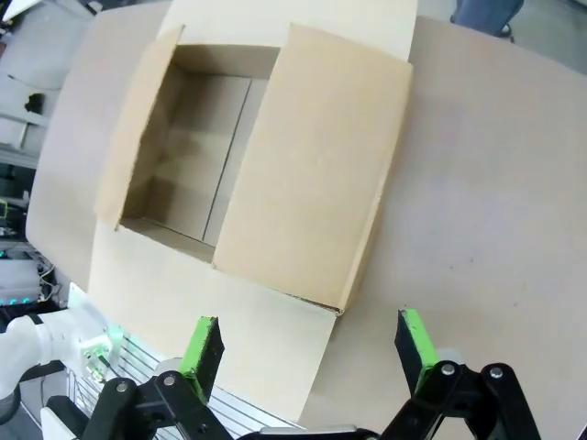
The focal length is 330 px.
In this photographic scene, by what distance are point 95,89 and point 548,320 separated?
862 millimetres

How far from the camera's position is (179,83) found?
0.46 meters

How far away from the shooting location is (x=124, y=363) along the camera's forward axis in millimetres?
674

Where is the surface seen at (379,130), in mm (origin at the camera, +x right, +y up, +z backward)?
(74, 85, -273)

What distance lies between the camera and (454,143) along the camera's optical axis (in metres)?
0.35

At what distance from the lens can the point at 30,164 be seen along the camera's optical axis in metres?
1.48

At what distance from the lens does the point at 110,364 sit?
2.215 ft

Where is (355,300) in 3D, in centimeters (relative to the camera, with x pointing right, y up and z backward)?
(7.3, -8.6, -38.4)

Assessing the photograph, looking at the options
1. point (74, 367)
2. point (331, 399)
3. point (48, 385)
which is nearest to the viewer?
point (331, 399)

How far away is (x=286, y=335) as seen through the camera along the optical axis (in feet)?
1.01

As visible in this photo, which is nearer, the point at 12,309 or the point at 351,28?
the point at 351,28

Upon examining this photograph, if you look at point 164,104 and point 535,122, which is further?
point 164,104

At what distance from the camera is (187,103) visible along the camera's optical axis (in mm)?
471

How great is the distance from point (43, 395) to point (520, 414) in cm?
310.1

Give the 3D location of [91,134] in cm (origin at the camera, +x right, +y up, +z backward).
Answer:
(-40.1, 18.5, -55.3)

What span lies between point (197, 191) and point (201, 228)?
54 millimetres

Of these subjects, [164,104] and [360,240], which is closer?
[360,240]

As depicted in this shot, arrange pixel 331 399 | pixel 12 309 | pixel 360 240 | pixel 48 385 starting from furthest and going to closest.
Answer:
pixel 48 385 → pixel 12 309 → pixel 331 399 → pixel 360 240

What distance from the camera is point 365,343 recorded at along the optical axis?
0.38m

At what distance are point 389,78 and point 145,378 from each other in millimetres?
746

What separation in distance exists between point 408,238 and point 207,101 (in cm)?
34.2

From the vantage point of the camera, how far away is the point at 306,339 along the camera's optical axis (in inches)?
11.86

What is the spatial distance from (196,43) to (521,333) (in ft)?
1.74
